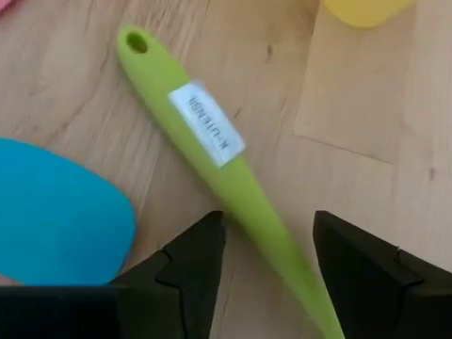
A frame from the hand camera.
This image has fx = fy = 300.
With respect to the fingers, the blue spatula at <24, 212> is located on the left.
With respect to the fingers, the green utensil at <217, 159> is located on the left.
